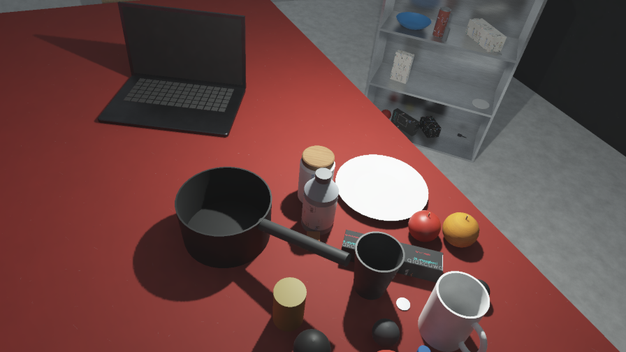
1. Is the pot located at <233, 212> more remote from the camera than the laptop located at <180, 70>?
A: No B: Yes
A: No
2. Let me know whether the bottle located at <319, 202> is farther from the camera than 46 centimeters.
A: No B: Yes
B: Yes
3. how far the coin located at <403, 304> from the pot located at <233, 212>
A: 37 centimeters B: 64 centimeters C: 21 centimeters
A: 37 centimeters
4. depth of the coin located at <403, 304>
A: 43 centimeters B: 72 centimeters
B: 72 centimeters
